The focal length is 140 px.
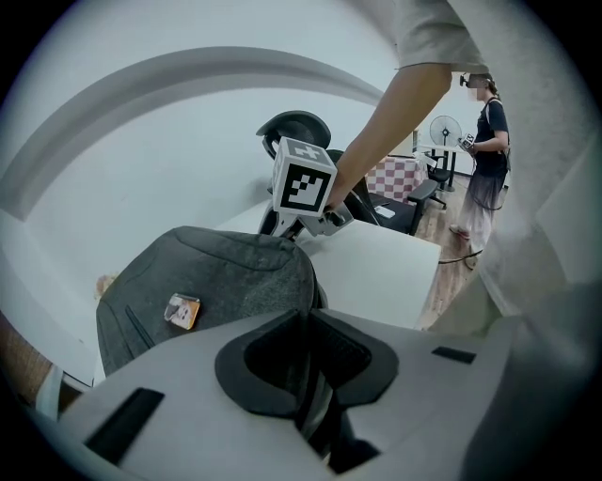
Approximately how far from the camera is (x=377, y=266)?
0.20 m

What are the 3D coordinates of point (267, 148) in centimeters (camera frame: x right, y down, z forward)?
(-11.9, -31.5, 43.3)

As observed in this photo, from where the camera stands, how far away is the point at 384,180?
112.0cm

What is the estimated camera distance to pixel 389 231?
0.26 m

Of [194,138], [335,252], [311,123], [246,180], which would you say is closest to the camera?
[335,252]

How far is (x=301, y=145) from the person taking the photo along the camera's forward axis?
15.2 cm

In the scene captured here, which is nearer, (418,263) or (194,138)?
(418,263)

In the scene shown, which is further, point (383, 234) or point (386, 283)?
point (383, 234)

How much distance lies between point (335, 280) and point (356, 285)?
0.03 meters

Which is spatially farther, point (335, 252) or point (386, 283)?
point (335, 252)

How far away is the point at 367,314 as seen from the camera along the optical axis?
15.3cm

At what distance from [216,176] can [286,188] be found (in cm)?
62.7

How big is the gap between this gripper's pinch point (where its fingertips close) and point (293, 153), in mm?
144

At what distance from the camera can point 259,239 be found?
203 millimetres

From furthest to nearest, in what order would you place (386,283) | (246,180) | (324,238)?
(246,180)
(324,238)
(386,283)

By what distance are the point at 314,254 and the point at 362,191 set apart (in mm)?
290

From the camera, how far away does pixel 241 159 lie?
62.6 centimetres

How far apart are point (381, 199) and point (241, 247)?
1.12 m

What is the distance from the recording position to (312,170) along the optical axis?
0.453 feet

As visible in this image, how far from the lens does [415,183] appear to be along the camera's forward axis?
0.91m

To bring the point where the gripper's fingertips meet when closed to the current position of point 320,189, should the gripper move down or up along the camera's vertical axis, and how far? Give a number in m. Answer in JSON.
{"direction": "up", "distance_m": 0.110}

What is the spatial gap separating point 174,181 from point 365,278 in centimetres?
75.5

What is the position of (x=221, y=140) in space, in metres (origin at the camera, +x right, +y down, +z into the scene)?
(-0.376, -0.467, 0.530)

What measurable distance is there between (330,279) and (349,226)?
0.14 meters

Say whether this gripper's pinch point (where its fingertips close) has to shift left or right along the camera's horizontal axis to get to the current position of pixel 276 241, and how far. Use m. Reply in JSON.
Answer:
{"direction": "left", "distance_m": 0.044}

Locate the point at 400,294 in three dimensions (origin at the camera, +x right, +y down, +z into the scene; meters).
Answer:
(0.129, 0.072, 0.158)

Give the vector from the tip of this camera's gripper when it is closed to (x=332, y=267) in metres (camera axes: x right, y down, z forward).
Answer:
(0.042, -0.009, 0.116)
